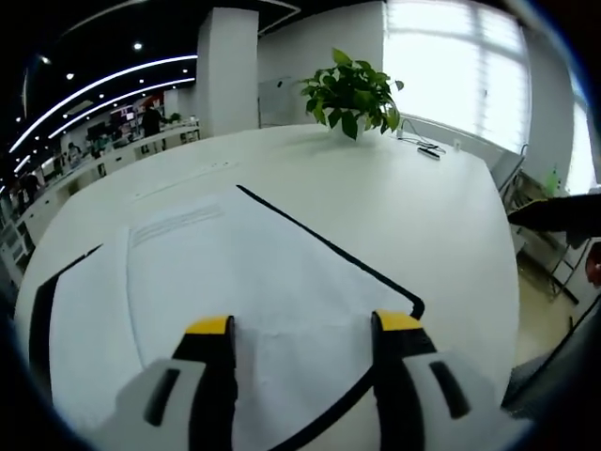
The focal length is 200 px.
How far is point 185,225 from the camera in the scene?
0.684 ft

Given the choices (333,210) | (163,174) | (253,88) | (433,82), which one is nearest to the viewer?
(333,210)

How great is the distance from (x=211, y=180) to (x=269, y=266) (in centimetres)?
27.2

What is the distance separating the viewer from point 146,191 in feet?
1.09

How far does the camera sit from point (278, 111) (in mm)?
2874

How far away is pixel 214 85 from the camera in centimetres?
189.3

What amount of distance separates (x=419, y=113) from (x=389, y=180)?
2.02 metres

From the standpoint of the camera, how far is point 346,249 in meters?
0.19

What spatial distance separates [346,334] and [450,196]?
366 mm

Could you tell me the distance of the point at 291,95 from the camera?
8.456 ft

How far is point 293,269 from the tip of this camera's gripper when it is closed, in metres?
0.05

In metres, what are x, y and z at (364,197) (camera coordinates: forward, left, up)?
(0.290, -0.095, 0.042)

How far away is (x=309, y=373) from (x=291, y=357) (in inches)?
0.57

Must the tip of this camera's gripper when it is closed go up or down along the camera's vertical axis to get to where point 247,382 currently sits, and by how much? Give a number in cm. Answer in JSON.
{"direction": "down", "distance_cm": 2.9}

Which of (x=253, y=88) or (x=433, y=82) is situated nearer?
(x=433, y=82)

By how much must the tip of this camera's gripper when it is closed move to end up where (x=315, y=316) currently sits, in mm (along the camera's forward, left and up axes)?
(3, -5, 0)

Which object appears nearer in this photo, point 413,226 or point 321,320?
point 321,320

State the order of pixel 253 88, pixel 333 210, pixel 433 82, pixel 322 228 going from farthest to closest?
pixel 253 88, pixel 433 82, pixel 333 210, pixel 322 228

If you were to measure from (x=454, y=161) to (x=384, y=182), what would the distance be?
62.8 centimetres

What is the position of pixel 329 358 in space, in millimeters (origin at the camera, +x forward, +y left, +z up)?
(94, -15, -76)

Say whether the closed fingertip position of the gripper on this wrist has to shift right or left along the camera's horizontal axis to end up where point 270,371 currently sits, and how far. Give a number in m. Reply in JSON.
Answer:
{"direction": "left", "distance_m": 0.021}

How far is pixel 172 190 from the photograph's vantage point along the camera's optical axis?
0.33 meters

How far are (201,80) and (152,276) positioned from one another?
301.5 centimetres

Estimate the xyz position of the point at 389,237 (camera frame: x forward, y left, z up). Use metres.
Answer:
(0.210, -0.098, -0.013)

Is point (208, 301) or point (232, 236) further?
point (232, 236)

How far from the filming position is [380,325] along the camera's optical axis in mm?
90

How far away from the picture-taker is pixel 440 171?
46.5 cm
